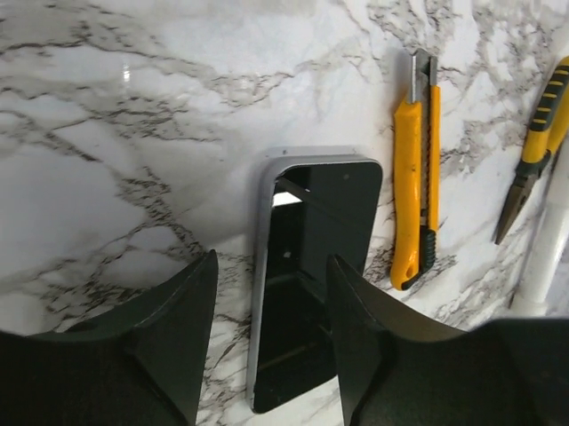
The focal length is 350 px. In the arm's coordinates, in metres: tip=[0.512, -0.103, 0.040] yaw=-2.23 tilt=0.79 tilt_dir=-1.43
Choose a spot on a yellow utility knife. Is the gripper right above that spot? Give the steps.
Yellow utility knife: pixel (418, 114)
Going straight down, the gripper lands at: (257, 251)
Offset right in the picture ≈ 0.088 m
Offset up in the picture ≈ 0.058 m
Picture right, in the arm's axes = (cos(yaw), sin(yaw)) = (cos(-2.23), sin(-2.23)) = (-0.612, -0.790)
Picture up, in the arm's axes = (-sin(yaw), cos(yaw)) = (0.790, -0.612)
Move = offset right · picture right + offset up · picture up = 0.088 · (-0.612, -0.790) + 0.058 · (0.790, -0.612) = (-0.008, -0.105) m
Goal = tip + move = (0.512, -0.103) + (-0.008, -0.105) = (0.504, -0.208) m
Length of the move = √((-0.008)² + (-0.105)²) = 0.105 m
Lined up (within 0.02 m)? 0.105 ≥ 0.02, so no
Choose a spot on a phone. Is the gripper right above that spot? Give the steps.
Phone: pixel (316, 200)
Going straight down, the gripper lands at: (257, 251)
Offset right in the picture ≈ 0.030 m
Offset up in the picture ≈ 0.020 m
Picture right, in the arm's axes = (cos(yaw), sin(yaw)) = (cos(-2.23), sin(-2.23)) = (-0.612, -0.790)
Picture up, in the arm's axes = (-sin(yaw), cos(yaw)) = (0.790, -0.612)
Move = offset right · picture right + offset up · picture up = 0.030 · (-0.612, -0.790) + 0.020 · (0.790, -0.612) = (-0.003, -0.036) m
Goal = tip + move = (0.512, -0.103) + (-0.003, -0.036) = (0.509, -0.139) m
Length of the move = √((-0.003)² + (-0.036)²) = 0.036 m
Lined up (within 0.02 m)? 0.036 ≥ 0.02, so no
